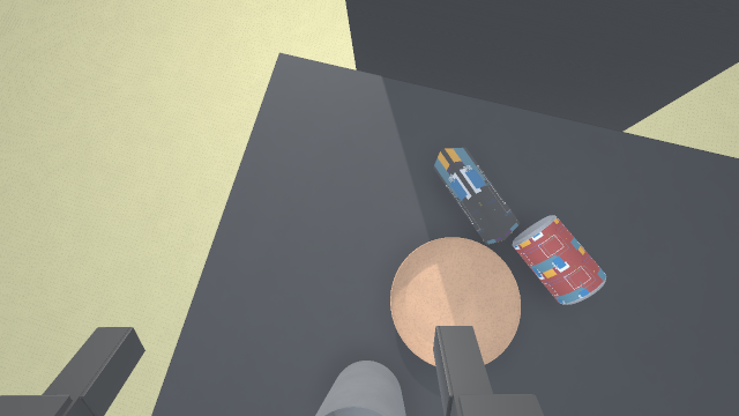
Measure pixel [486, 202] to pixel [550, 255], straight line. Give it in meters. approx. 0.110 m
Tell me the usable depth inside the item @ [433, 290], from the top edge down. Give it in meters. approx. 0.019 m
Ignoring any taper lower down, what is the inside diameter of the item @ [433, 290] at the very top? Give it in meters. approx. 0.189 m
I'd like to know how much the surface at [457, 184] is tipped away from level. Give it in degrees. approx. 89°
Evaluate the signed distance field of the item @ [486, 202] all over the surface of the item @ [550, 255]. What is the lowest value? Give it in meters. approx. 0.012 m
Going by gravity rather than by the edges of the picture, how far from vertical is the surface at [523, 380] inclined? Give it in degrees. approx. 90°
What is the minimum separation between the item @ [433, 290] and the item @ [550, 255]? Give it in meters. approx. 0.024 m
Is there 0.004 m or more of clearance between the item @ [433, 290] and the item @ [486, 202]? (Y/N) Y
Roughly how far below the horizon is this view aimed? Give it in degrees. approx. 79°
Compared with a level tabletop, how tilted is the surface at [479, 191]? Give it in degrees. approx. 54°
